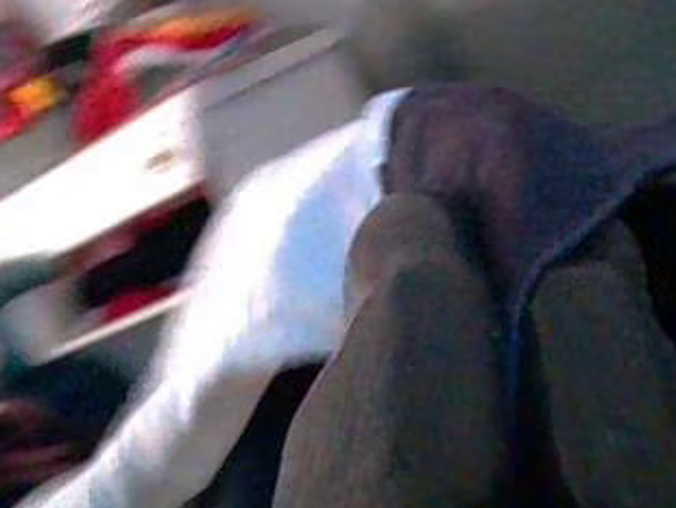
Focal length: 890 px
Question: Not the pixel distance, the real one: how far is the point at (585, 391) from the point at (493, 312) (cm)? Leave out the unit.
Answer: 1.1

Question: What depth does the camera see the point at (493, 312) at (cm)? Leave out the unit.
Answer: 7.1

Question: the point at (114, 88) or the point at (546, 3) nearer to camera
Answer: point at (546, 3)

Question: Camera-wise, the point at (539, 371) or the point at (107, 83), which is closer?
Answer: point at (539, 371)

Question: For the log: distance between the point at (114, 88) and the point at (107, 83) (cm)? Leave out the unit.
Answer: 1.2

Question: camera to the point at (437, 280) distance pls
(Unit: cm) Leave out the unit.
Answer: 7.1

